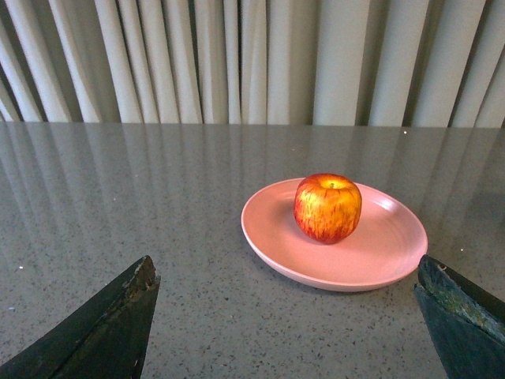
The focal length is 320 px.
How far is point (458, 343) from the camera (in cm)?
8.1
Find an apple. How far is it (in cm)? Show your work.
Pixel: (327, 209)
Endpoints: (294, 199), (360, 216)
Size in the image = sqrt((360 - 294)**2 + (216 - 199)**2) = 68 px
True size ~ 6.8 cm
Depth = focal length * true size / size in the image = 320 * 6.8 / 68 = 32.0 cm
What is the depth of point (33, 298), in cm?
27.7
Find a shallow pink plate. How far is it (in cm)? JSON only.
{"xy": [384, 249], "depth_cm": 33.2}
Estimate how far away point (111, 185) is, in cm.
46.1
